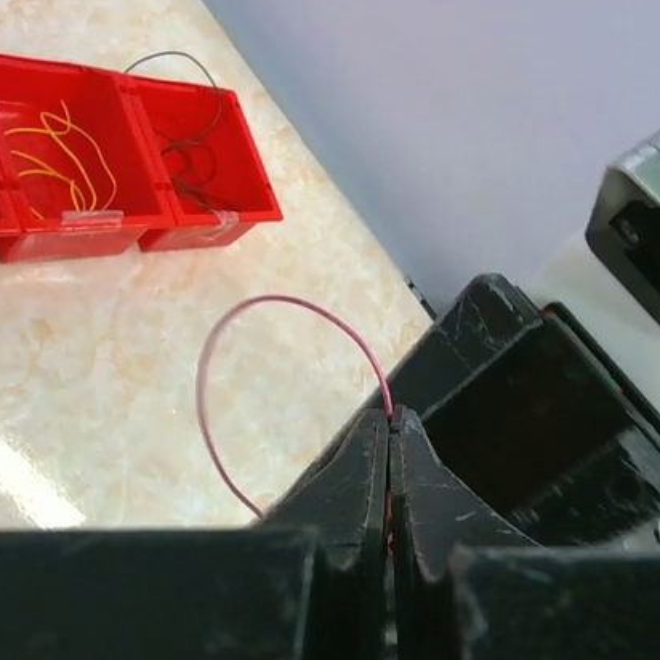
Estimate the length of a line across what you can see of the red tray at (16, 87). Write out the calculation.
Real span ≈ 16.6 cm
Opposite edges: (56, 63), (88, 254)
Apparent span = √((88 - 56)² + (254 - 63)²) = 194 px
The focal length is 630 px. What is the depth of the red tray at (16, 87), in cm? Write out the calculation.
Depth = focal length · real span / apparent span = 630 · 16.6 / 194 = 53.9 cm
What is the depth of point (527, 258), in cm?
83.6
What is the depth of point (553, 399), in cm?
16.2
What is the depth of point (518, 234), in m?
0.821
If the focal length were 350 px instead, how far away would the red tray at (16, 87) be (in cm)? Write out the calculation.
Depth = focal length · real span / apparent span = 350 · 16.6 / 194 = 29.9 cm
